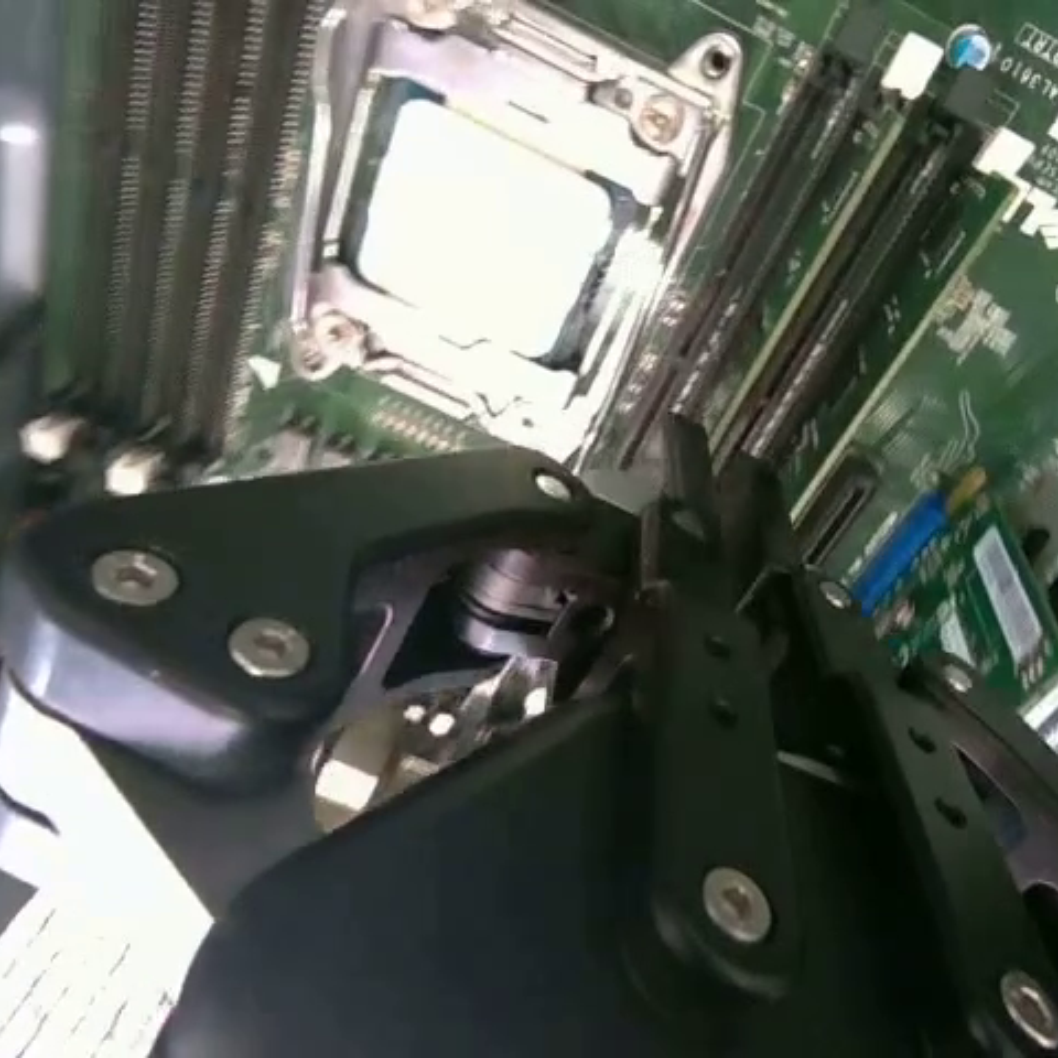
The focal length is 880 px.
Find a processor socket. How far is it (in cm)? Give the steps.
Position in the image: (525, 175)
Edge pixels: (310, 197), (685, 254)
Apparent size = √((685 - 310)² + (254 - 197)²) = 379 px
Physical size ≈ 7.7 cm
Depth = focal length · physical size / apparent size = 880 · 7.7 / 379 = 17.9 cm
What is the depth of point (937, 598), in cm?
18.0
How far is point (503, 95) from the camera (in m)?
0.160
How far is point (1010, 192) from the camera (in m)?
0.137
